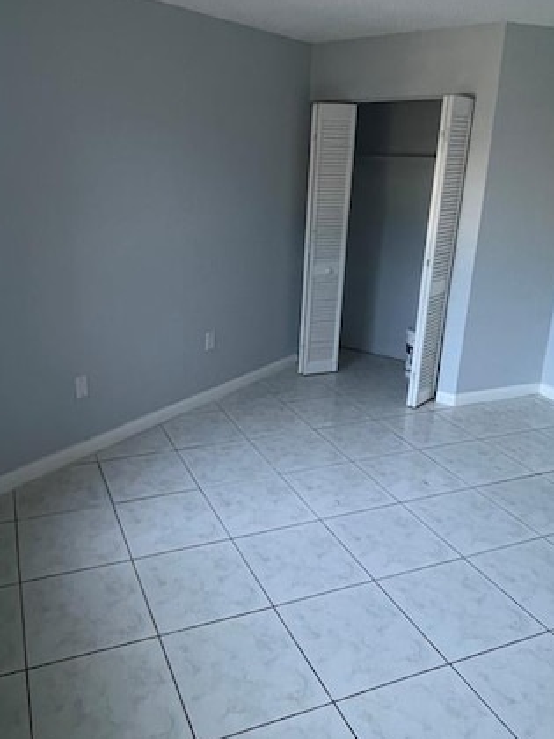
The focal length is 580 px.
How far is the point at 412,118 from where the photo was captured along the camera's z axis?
15.0 feet

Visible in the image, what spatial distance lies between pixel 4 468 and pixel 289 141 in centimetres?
285

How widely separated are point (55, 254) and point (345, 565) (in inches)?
77.6

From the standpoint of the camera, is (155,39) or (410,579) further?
(155,39)

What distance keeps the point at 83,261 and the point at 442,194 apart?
2.22m

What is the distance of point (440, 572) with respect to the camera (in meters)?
2.53

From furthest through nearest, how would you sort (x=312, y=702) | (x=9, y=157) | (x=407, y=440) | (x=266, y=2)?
(x=407, y=440) > (x=266, y=2) > (x=9, y=157) > (x=312, y=702)

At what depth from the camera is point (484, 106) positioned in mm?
3505

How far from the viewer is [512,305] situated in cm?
407

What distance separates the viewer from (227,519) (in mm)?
2751

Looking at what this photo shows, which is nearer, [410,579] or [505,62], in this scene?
[410,579]

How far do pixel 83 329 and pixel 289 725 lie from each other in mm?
2046

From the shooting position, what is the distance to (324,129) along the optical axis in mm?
3944

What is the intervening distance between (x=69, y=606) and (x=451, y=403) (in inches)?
114

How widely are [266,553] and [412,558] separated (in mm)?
631

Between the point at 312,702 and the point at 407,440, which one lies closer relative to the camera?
the point at 312,702

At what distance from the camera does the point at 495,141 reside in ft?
11.7

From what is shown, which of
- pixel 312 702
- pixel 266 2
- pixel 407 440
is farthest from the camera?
pixel 407 440

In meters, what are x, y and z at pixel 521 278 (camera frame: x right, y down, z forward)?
(1.62, -0.63, 4.03)

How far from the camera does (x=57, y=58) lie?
2.50 meters

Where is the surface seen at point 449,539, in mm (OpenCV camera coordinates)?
(766, 762, 2747)

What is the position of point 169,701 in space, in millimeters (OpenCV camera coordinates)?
(-348, 1034, 1831)

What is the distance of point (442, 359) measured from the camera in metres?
4.13
